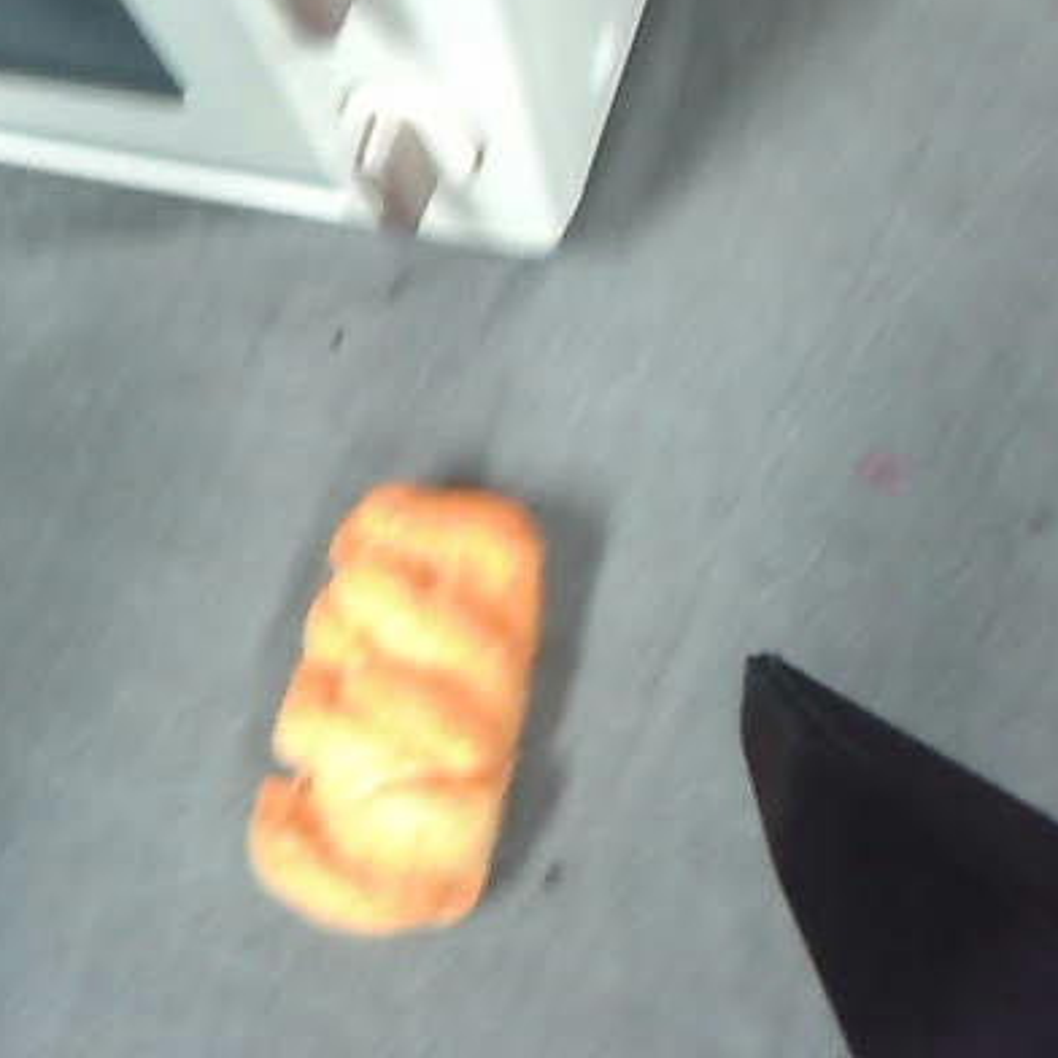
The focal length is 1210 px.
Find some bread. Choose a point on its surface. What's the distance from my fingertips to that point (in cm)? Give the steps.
Where the fingertips would meet: at (360, 698), depth ≈ 12.3 cm
Bread: at (403, 708), depth ≈ 29.1 cm
Ahead = object depth - fingertip depth = 29.1 - 12.3 = 16.8 cm
Right of the fingertips ≈ 1.2 cm
Down from the fingertips ≈ 4.3 cm
Straight-line distance = √(ahead² + right² + down²) = √(16.8² + 1.2² + 4.3²) = 17.4 cm
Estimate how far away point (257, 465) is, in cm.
36.7
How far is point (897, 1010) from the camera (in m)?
0.095
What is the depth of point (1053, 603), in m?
0.293
